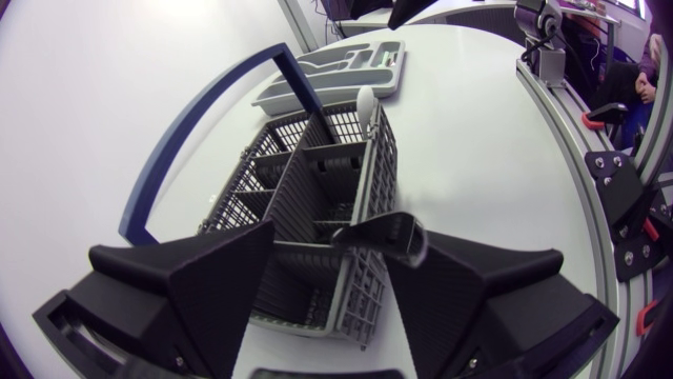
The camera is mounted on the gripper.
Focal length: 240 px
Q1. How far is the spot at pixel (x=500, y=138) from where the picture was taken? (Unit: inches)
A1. The z-distance from the camera to the spot at pixel (x=500, y=138) is 10.8 inches.

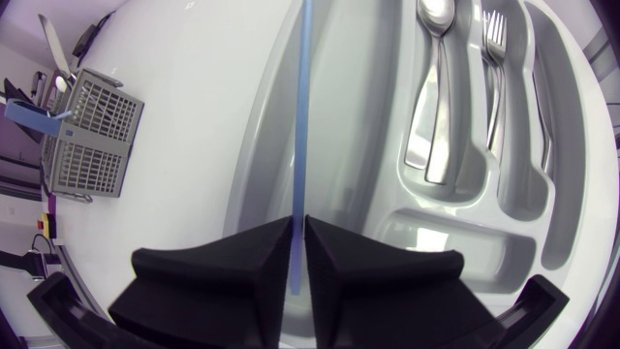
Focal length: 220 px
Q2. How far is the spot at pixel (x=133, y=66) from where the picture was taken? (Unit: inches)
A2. The z-distance from the camera to the spot at pixel (x=133, y=66) is 11.3 inches.

